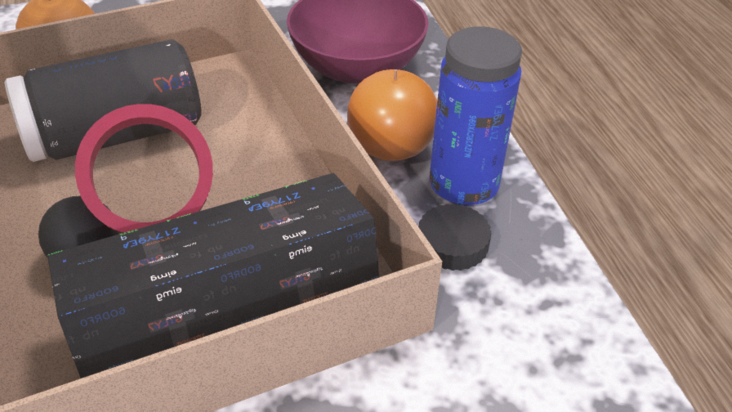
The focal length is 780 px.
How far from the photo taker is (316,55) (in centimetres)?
72.8

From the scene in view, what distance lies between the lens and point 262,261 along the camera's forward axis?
1.636 ft

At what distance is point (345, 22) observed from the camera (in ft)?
2.712

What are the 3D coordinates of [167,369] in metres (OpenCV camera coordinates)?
(-0.118, 0.098, 0.465)

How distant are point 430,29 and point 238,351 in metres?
0.492

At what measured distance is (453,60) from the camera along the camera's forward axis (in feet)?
1.868

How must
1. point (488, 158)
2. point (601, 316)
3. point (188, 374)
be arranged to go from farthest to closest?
point (488, 158) → point (601, 316) → point (188, 374)

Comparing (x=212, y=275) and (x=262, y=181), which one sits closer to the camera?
(x=212, y=275)

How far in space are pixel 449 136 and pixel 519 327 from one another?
0.156m

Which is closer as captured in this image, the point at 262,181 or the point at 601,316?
the point at 601,316

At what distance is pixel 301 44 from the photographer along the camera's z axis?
28.88 inches

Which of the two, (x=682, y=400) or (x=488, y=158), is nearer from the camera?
(x=682, y=400)

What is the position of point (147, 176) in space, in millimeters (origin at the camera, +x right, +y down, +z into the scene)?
(-189, -26, 672)

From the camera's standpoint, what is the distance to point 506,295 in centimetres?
58.9

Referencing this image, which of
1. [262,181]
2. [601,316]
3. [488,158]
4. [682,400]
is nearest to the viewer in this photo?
[682,400]

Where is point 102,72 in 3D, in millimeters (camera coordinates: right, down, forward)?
(-220, -112, 649)

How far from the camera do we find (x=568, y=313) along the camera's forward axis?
0.578m

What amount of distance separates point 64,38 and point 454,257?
0.419m

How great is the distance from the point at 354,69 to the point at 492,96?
19.2 centimetres

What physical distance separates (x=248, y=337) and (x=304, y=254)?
0.067 metres

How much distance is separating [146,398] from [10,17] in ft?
1.848

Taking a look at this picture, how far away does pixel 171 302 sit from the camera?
48.4 cm

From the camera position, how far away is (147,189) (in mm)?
660
